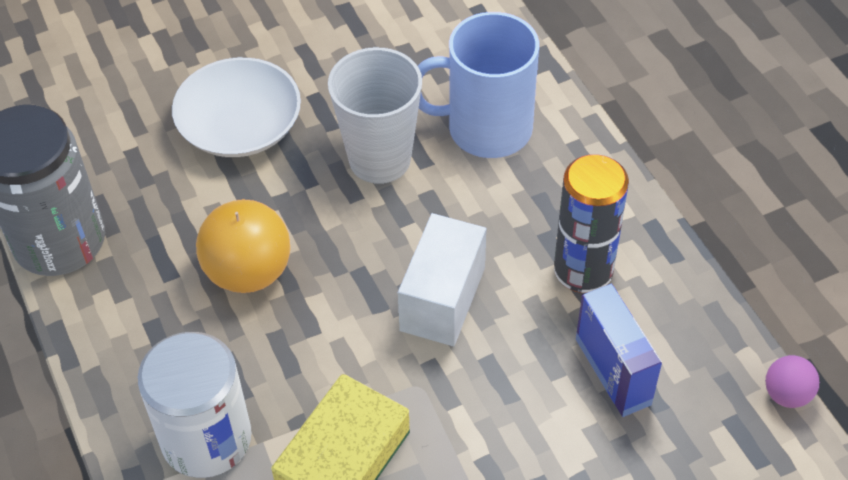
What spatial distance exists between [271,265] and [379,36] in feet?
1.09

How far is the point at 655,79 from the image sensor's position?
258.9 cm

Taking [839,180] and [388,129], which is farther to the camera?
[839,180]

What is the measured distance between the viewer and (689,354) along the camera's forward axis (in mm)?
1164

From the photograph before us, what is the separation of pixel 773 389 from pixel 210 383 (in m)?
0.45

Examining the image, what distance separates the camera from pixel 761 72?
8.516 ft

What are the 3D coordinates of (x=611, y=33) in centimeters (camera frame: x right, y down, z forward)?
(36.5, -40.2, 266.2)

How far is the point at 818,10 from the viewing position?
269.1 cm

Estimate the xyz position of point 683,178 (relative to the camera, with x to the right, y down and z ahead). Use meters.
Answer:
(0.464, -0.110, 2.448)

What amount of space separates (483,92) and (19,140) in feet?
1.31

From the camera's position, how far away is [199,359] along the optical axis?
1037 mm

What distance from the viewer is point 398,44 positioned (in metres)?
1.38

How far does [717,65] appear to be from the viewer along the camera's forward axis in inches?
102.68

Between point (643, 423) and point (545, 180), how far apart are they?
26.5 centimetres

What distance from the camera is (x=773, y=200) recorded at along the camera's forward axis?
2415 mm

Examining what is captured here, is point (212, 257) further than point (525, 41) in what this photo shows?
No

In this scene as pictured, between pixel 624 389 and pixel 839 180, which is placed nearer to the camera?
pixel 624 389
